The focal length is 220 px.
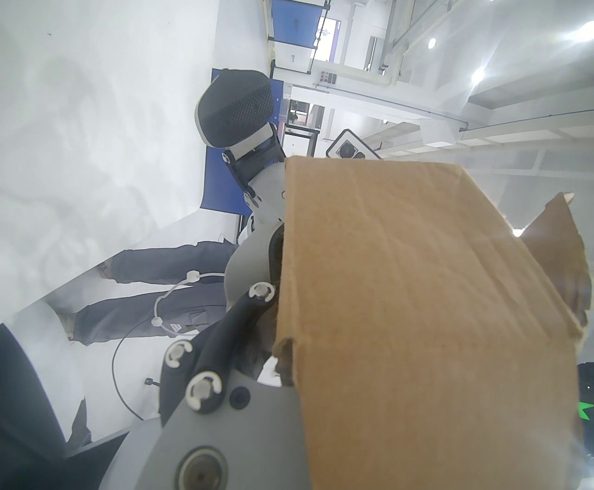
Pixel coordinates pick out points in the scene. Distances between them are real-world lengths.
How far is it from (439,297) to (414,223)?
0.029 meters

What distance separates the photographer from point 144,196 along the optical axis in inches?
13.61

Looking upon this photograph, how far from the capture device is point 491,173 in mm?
4327

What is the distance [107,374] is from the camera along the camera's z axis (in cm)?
121.0

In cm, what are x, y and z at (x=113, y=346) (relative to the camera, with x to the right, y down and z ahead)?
(-104.0, 60.9, 127.0)

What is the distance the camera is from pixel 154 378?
1884mm

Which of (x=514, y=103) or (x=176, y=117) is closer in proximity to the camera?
(x=176, y=117)

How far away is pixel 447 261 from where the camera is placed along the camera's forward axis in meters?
0.073

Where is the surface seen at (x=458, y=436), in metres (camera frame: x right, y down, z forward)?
(0.038, 0.043, 0.045)

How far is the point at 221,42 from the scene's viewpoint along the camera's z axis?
7.283 ft

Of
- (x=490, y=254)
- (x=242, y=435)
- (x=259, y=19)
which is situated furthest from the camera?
(x=259, y=19)

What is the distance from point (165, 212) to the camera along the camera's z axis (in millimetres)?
424

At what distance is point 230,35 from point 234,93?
130.92 inches

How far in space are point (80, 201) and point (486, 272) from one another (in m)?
0.334

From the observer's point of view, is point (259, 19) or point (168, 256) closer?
point (168, 256)

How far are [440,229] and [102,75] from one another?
0.345 m

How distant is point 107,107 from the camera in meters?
0.240

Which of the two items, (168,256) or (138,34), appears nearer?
(138,34)

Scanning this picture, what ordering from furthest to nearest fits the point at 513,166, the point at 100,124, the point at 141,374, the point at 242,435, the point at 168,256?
the point at 513,166 > the point at 141,374 > the point at 168,256 > the point at 100,124 > the point at 242,435

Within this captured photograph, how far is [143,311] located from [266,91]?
104.7 cm

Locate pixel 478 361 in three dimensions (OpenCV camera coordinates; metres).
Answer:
(0.050, 0.031, 0.055)

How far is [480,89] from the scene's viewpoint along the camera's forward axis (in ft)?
12.884

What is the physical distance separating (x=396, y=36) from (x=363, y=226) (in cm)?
752.1
